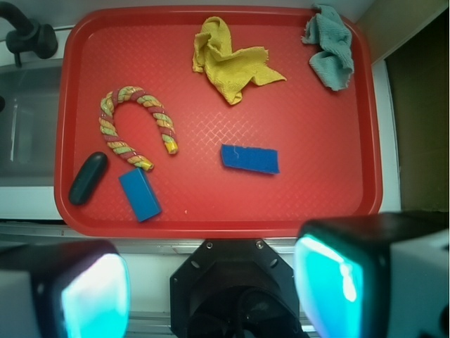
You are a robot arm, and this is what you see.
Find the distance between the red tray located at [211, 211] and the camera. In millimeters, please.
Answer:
Roughly 288 mm from the viewpoint.
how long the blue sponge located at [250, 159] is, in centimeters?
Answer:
7 cm, roughly.
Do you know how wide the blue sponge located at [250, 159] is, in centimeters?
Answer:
Probably around 3 cm.
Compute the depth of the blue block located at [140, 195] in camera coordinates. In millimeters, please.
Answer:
275 mm from the camera.
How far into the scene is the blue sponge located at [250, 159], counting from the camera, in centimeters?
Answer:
Roughly 28 cm.
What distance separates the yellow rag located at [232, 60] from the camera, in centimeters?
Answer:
The yellow rag located at [232, 60] sits about 29 cm away.
